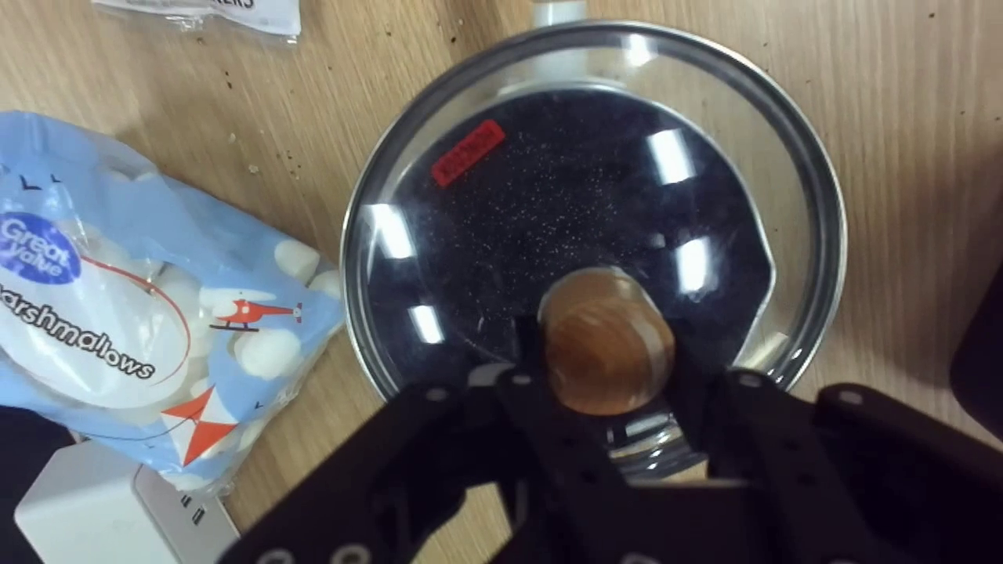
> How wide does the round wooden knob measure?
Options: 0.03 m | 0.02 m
0.03 m
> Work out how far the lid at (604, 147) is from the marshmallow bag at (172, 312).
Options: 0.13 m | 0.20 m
0.20 m
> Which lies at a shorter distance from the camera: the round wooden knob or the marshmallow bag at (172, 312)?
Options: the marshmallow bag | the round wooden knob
the round wooden knob
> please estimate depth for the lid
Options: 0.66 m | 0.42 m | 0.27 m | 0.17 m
0.17 m
